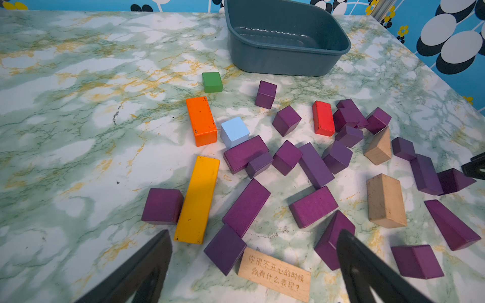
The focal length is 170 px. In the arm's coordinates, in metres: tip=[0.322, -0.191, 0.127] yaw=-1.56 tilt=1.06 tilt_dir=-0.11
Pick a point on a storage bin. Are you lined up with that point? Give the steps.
Storage bin: pixel (283, 62)
Spot straight below the gripper: (233, 247)
Offset right in the picture: about 0.079 m
Offset up in the picture: about 0.278 m
Picture right, in the arm's axes = (cos(yaw), sin(yaw)) = (cos(-1.56), sin(-1.56)) = (0.011, -1.000)
Picture up, in the arm's axes = (-sin(yaw), cos(yaw)) = (1.000, 0.011)
Move = offset right * picture right + offset up * picture up = 0.079 * (0.011, -1.000) + 0.278 * (1.000, 0.011) = (0.279, -0.076) m
Goal = tip + move = (0.322, -0.191) + (0.279, -0.076) = (0.601, -0.267) m
Distance to move = sqrt(0.279^2 + (-0.076)^2) = 0.289 m
Lined up (within 0.02 m)? 0.289 >= 0.02, so no
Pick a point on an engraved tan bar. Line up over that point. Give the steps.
Engraved tan bar: pixel (274, 278)
Spot straight below the gripper: (233, 247)
Offset right in the picture: about 0.046 m
Offset up in the picture: about -0.024 m
Picture right, in the arm's axes = (cos(yaw), sin(yaw)) = (cos(-1.56), sin(-1.56)) = (0.011, -1.000)
Picture up, in the arm's axes = (-sin(yaw), cos(yaw)) = (1.000, 0.011)
Move = offset right * picture right + offset up * picture up = 0.046 * (0.011, -1.000) + (-0.024) * (1.000, 0.011) = (-0.023, -0.046) m
Goal = tip + move = (0.322, -0.191) + (-0.023, -0.046) = (0.299, -0.237) m
Distance to move = sqrt((-0.023)^2 + (-0.046)^2) = 0.051 m
Lined up before the move (within 0.02 m)? 0.051 >= 0.02, so no
